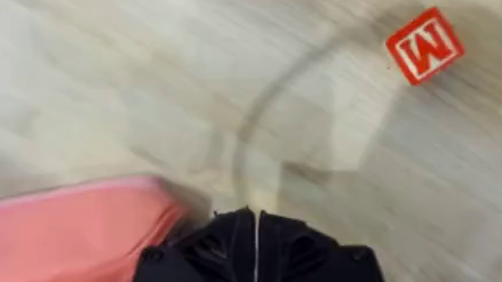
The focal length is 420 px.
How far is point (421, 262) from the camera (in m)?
0.282
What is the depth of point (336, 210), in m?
0.285
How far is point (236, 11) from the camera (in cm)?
26.1
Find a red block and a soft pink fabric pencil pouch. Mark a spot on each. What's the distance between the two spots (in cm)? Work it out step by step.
Red block: at (424, 45), depth ≈ 21.5 cm
Soft pink fabric pencil pouch: at (40, 247), depth ≈ 26.7 cm
Offset across the image ≈ 25.0 cm
Depth offset = 26.7 - 21.5 = 5.2 cm
Total distance = sqrt(offset across the image^2 + depth offset^2) = sqrt(25.0^2 + 5.2^2) = 25.5 cm
